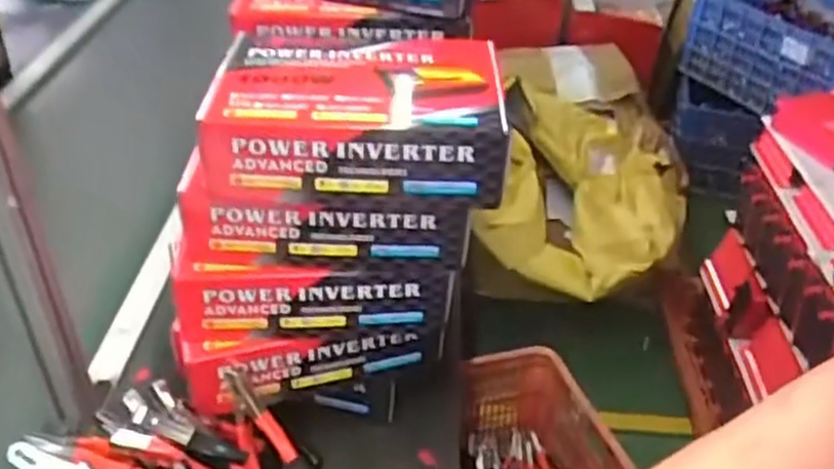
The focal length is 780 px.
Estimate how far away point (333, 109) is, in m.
0.713
